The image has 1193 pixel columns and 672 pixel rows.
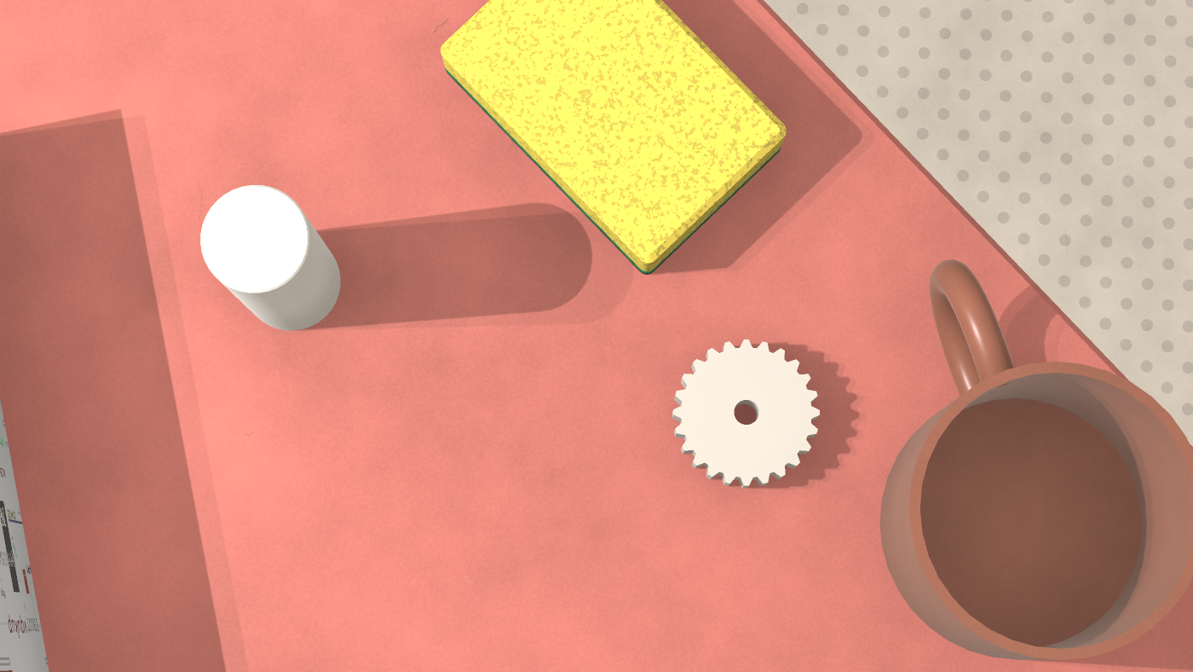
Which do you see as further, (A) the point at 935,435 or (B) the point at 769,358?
(B) the point at 769,358

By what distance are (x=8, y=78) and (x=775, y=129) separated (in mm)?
233

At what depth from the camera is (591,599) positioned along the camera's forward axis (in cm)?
80.0

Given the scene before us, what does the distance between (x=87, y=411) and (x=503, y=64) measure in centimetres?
16.2

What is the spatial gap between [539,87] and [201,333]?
0.13 m

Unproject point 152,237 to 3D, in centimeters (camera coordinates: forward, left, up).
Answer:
(81.4, 13.4, 3.0)

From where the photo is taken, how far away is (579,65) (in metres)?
0.79

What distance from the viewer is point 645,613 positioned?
31.49 inches

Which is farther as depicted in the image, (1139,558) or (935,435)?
(1139,558)

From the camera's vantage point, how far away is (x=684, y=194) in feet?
2.58

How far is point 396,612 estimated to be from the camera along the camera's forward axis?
80.0 centimetres

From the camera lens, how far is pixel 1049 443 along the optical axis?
31.55 inches

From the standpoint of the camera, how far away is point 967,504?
0.80m

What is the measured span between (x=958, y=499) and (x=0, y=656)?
0.28 meters

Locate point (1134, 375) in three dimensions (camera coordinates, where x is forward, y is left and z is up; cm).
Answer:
(146.1, -29.1, -2.1)

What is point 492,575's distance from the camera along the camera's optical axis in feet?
2.63

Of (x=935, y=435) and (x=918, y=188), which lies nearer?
(x=935, y=435)
